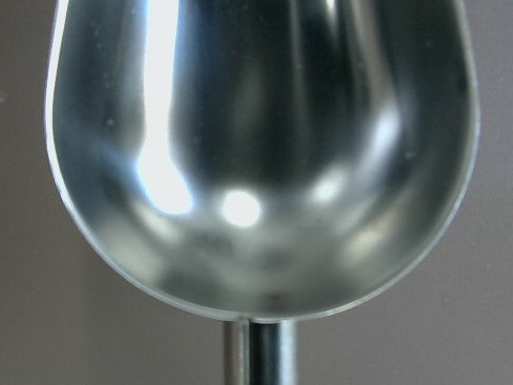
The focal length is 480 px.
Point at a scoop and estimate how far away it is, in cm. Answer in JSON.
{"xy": [263, 144], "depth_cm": 13.5}
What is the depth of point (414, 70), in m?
0.131
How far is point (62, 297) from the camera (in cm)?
24.3
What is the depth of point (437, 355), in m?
0.268
